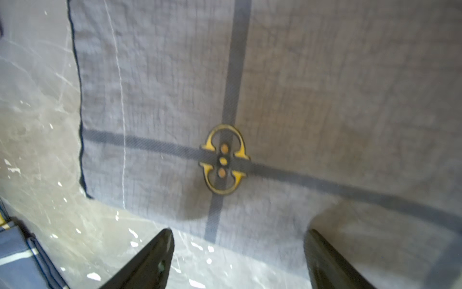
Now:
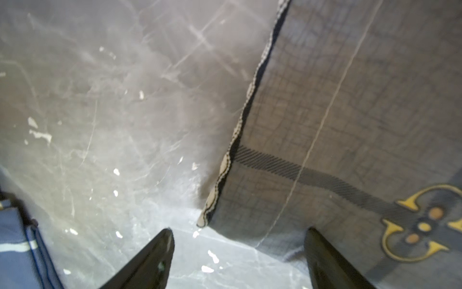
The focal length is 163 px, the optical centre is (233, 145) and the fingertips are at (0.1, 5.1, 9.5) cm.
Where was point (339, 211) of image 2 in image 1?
[173, 166]
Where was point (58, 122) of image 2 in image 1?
[19, 158]
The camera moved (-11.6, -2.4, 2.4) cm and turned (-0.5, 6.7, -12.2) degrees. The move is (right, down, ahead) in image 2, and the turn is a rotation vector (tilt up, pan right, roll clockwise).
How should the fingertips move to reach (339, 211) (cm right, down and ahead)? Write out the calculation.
Same point in image 1: (173, 166)
Lens distortion: small
With the camera's turn undone = (173, 166) rotated by (0.5, -6.7, 12.2) degrees = (147, 150)
Shift in x = 147 - 339 = -192 px
Pixels from centre = 147 - 233 = -86 px
Depth = (focal length × move right - pixels from centre × move ahead) / shift = (163 × (-11.6) - (-86) × 2.4) / (-192) = (-1890.8 - (-206.4)) / (-192) = -1684.4 / (-192) = 8.8 cm
Right of the camera ≈ 5.7 cm
Down from the camera ≈ 3.3 cm
From the fingertips = (right, down, depth) - fingertips = (5.7, 3.3, 8.8) - (0.1, 5.1, 9.5) = (5.6, -1.8, -0.7) cm
If I closed now, would that point be between the fingertips? no
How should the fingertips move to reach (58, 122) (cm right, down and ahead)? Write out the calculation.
Same point in image 1: (19, 158)
Lens distortion: small
With the camera's turn undone = (19, 158) rotated by (0.5, -6.7, 12.2) degrees = (-40, 102)
Shift in x = -40 - 58 = -98 px
Pixels from centre = -40 - 233 = -273 px
Depth = (focal length × move right - pixels from centre × move ahead) / shift = (163 × (-11.6) - (-273) × 2.4) / (-98) = (-1890.8 - (-655.2)) / (-98) = -1235.6 / (-98) = 12.6 cm
Right of the camera ≈ -13.7 cm
Down from the camera ≈ -1.7 cm
From the fingertips = (right, down, depth) - fingertips = (-13.7, -1.7, 12.6) - (0.1, 5.1, 9.5) = (-13.8, -6.8, 3.1) cm
If I closed now, would that point be between the fingertips? no
